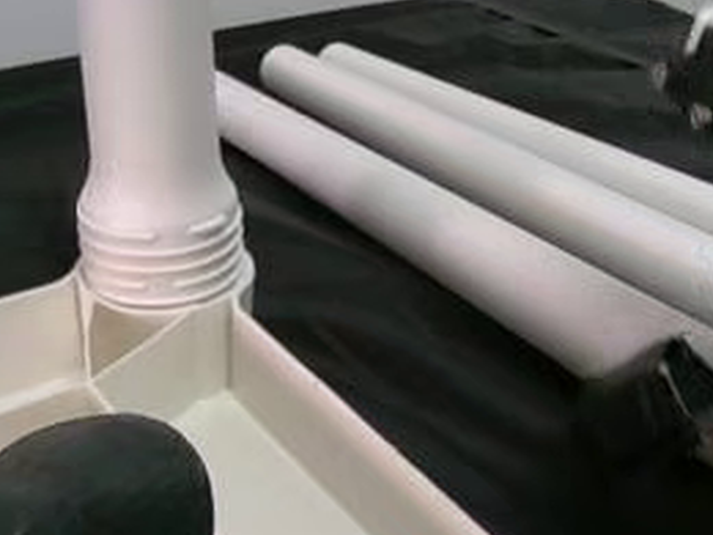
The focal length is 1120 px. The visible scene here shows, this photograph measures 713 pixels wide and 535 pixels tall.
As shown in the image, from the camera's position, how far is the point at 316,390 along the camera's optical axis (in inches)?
11.78

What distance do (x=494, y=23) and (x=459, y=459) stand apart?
0.467 metres

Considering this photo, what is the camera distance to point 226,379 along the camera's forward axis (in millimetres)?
340

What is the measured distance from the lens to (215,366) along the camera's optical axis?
0.337m

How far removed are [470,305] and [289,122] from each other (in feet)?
0.466

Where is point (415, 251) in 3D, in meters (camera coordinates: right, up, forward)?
(0.022, 0.006, 0.422)

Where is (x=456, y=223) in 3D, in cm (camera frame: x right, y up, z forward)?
(3.7, 1.6, 40.9)

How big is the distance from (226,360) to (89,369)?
1.56 inches

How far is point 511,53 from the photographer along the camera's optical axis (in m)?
0.691

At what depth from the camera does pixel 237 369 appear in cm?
33.4

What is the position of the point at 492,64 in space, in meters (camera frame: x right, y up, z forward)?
(0.082, 0.120, 0.676)

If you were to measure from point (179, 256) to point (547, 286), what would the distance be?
121mm

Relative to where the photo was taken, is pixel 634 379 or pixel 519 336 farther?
pixel 519 336

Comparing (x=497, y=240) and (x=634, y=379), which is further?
(x=497, y=240)

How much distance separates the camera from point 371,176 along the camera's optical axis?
45.1 centimetres

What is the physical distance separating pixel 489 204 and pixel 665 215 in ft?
0.237

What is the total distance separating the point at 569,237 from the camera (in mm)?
411

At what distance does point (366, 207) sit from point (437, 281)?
0.048m

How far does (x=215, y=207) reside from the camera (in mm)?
337

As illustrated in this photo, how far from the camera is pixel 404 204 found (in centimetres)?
43.1
